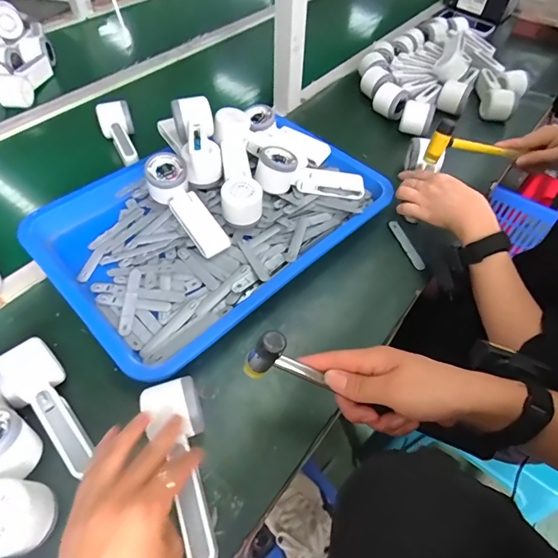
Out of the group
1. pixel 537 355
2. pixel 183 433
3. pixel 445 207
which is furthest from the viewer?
pixel 445 207

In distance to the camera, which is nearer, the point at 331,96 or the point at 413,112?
the point at 413,112

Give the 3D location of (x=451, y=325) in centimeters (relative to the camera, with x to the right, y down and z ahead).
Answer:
(22.6, 6.1, 52.6)

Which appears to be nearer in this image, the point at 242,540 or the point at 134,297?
the point at 242,540

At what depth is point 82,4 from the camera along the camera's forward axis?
3.717 feet

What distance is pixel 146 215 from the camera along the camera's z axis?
61.2 cm

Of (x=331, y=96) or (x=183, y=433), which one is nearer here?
(x=183, y=433)

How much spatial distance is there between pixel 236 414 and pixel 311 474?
34.3 centimetres

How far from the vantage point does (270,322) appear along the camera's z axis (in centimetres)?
51.4

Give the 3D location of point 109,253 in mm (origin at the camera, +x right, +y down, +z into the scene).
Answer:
(-239, -36, 567)

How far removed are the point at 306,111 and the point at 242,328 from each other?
1.701 ft

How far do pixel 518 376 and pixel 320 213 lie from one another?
13.55 inches

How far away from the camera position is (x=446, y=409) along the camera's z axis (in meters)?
0.328

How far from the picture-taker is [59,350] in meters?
0.487

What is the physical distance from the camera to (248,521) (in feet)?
1.252

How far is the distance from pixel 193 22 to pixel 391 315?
1.679 m

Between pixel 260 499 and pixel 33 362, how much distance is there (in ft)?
0.897

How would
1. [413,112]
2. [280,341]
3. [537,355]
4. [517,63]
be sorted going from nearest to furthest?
[280,341] → [537,355] → [413,112] → [517,63]

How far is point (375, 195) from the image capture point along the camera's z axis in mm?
650

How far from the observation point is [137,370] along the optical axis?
0.437 metres

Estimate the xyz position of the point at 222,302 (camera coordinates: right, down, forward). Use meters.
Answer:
(-0.072, 0.030, 0.514)

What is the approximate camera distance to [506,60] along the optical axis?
3.698 ft

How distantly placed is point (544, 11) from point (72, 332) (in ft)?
4.920
